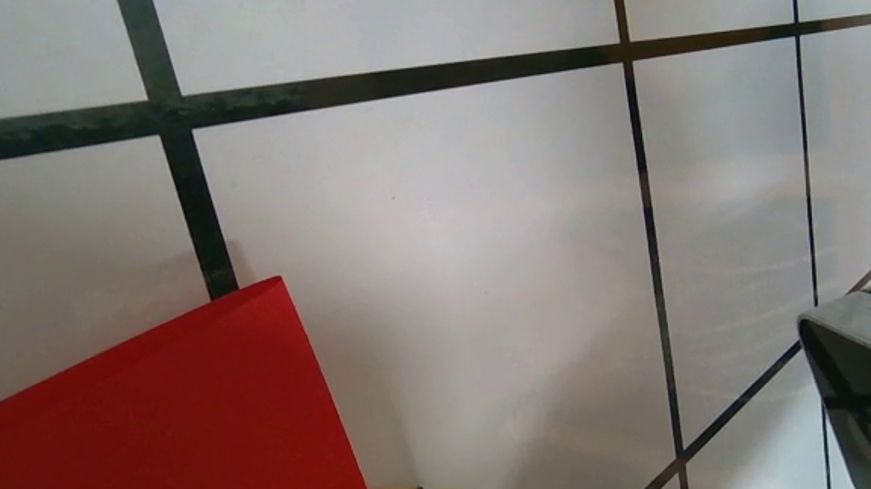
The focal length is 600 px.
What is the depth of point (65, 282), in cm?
6.5
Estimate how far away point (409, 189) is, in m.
0.094
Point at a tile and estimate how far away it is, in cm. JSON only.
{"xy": [62, 253], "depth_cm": 6.5}
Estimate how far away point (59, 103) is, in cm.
6.4
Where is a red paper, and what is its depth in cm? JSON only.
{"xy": [191, 445], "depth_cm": 7.0}
